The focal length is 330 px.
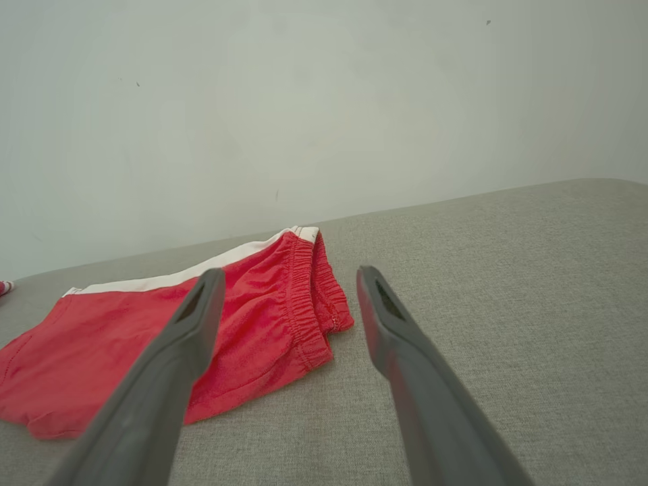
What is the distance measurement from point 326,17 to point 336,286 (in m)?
0.462

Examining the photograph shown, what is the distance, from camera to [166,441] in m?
0.062

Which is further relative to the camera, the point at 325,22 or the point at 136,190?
the point at 136,190

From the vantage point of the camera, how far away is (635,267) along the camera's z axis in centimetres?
26.4

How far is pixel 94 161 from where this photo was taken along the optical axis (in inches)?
24.89

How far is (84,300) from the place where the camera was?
332mm

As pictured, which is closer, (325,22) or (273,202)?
(325,22)

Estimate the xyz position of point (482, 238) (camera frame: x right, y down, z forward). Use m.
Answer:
(0.158, -0.004, 0.339)

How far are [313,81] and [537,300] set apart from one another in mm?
468

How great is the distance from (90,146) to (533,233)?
741 millimetres

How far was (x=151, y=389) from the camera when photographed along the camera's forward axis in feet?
0.207

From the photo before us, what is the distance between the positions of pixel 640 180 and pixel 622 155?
0.199ft

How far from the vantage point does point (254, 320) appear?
0.221 metres

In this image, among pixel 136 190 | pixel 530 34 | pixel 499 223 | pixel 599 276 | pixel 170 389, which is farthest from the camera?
pixel 136 190

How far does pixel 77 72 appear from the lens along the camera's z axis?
56.9 centimetres

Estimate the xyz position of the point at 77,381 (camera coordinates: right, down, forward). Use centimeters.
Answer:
(-19.4, 10.9, 23.6)

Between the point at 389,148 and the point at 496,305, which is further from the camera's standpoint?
the point at 389,148

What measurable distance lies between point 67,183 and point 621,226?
885mm

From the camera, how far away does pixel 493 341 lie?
0.225 metres

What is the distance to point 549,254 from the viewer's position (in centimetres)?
29.8

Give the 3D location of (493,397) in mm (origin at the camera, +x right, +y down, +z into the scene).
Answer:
(99, 91, 190)

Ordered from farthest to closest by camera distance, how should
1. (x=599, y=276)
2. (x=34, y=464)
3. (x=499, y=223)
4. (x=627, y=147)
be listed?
1. (x=627, y=147)
2. (x=499, y=223)
3. (x=599, y=276)
4. (x=34, y=464)
